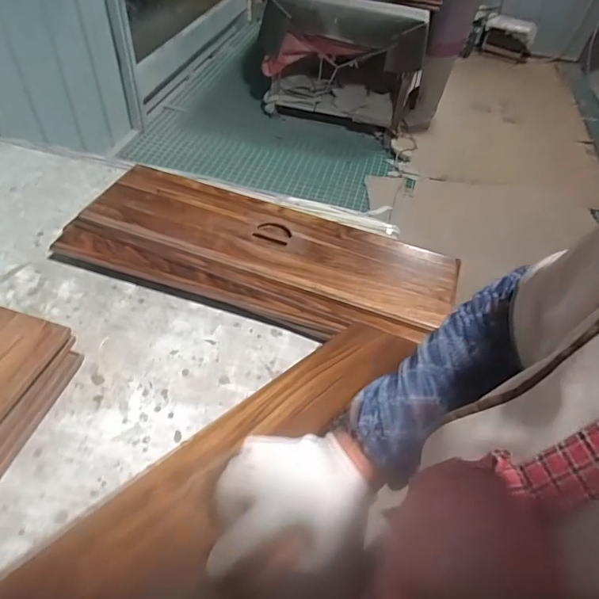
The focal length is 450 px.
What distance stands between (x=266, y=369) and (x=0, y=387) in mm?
347

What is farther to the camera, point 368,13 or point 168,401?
point 368,13

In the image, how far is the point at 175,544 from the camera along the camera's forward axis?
38.9 cm

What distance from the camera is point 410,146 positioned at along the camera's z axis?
8.774ft

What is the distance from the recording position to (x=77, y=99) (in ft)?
6.260

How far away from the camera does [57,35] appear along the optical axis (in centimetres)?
168.2

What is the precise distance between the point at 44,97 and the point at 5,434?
1.739 metres

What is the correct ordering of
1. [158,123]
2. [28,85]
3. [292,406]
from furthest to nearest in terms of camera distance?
[158,123] → [28,85] → [292,406]

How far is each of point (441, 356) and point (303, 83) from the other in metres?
2.544

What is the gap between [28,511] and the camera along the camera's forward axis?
1.773ft

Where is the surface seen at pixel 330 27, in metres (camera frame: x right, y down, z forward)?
(0.141, -1.256, 2.064)

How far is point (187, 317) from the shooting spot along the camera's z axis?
740 mm

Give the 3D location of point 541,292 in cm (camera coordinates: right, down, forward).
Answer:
(18.4, -0.5, 33.9)

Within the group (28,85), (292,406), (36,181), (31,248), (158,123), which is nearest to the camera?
(292,406)

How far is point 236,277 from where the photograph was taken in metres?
0.727

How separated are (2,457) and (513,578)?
0.551 metres

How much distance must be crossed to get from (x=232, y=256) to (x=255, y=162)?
169.3 cm

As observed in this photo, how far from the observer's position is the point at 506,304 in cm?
39.3

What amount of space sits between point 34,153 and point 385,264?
80.0cm

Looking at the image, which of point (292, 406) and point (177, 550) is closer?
point (177, 550)

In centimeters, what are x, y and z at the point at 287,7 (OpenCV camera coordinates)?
(-5.7, -136.2, 208.6)

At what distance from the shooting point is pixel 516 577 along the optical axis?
0.640ft
